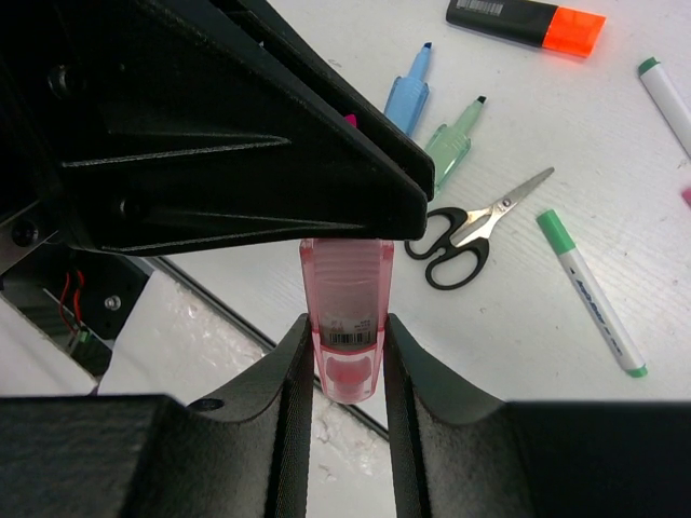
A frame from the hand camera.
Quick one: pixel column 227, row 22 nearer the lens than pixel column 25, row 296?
Yes
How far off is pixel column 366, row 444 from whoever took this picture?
Roughly 31.7 centimetres from the viewpoint.
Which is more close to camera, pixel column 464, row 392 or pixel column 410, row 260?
Pretty sure it's pixel column 464, row 392.
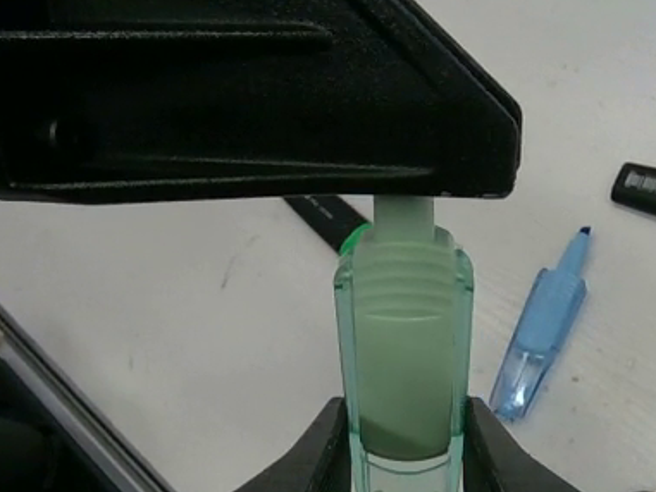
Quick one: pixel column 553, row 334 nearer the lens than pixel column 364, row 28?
No
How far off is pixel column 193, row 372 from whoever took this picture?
Roughly 43.2 centimetres from the viewpoint.
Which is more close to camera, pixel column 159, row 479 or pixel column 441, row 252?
Pretty sure it's pixel column 441, row 252.
